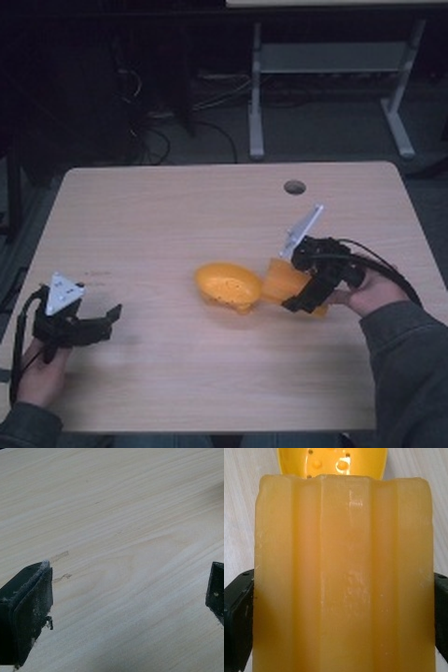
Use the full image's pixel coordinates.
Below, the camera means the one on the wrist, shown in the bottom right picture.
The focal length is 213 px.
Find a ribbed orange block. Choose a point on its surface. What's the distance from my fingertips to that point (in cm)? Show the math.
Where the fingertips would meet: at (336, 577), depth ≈ 11.2 cm
Ribbed orange block: at (345, 580), depth ≈ 7.3 cm
Forward = object depth - fingertip depth = 7.3 - 11.2 = -3.9 cm
Right of the fingertips ≈ 0.0 cm
Down from the fingertips ≈ -0.1 cm
Total distance = √(forward² + right² + down²) = √((-3.9)² + 0.0² + (-0.1)²) = 3.9 cm
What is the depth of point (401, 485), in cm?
7.8
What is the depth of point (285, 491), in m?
0.076
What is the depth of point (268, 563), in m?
0.075
